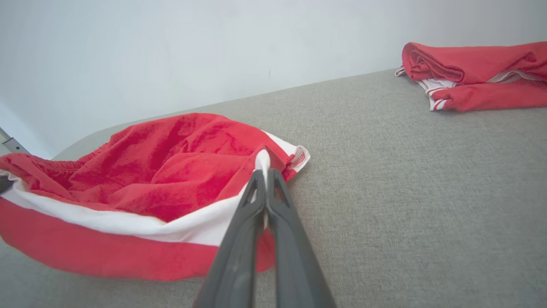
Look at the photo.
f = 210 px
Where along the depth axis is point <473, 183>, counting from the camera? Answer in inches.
6.4
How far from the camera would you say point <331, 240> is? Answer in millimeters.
159
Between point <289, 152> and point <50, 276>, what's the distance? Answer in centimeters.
27.6
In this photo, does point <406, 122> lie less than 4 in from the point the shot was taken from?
Nope.
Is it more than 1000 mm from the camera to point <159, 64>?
Nope.
